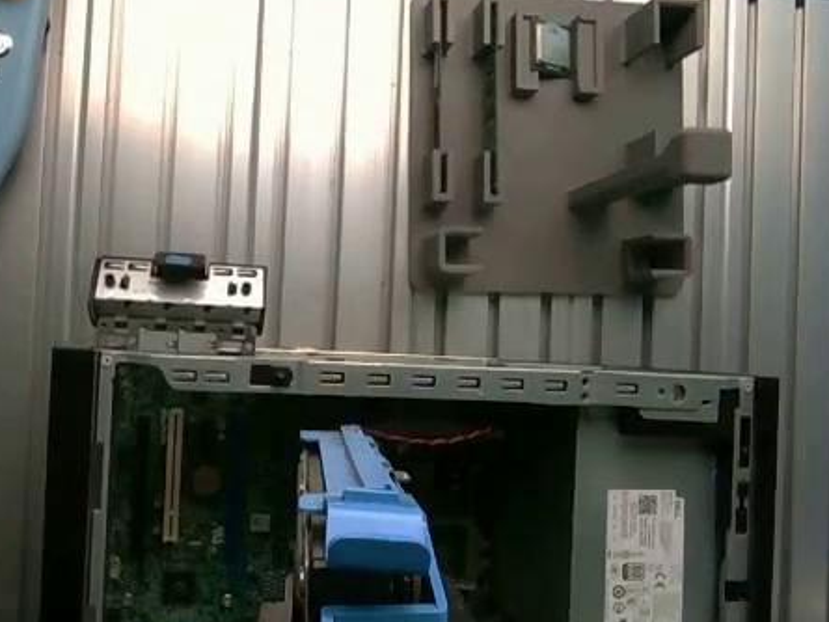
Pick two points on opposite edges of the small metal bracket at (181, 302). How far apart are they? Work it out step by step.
Real span ≈ 8.8 cm
Edges: (90, 297), (265, 308)
Apparent span = √((265 − 90)² + (308 − 297)²) = 175 px
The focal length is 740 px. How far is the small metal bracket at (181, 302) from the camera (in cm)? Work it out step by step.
Distance from the camera = focal length × real span ÷ apparent span = 740 × 8.8 ÷ 175 = 37.2 cm
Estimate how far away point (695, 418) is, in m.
0.368
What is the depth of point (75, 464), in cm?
33.2
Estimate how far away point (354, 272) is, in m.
0.522
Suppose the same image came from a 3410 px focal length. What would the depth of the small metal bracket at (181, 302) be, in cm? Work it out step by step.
Distance from the camera = focal length × real span ÷ apparent span = 3410 × 8.8 ÷ 175 = 171.5 cm
